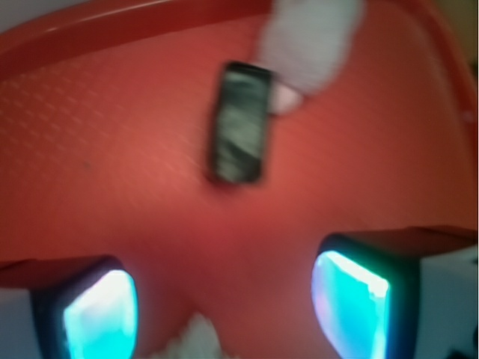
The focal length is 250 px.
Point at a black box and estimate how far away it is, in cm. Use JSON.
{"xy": [239, 123], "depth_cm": 9.1}
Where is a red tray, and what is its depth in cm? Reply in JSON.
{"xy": [112, 150], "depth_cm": 12.1}
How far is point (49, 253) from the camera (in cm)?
11.3
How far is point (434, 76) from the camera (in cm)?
16.1
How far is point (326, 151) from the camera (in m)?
0.141
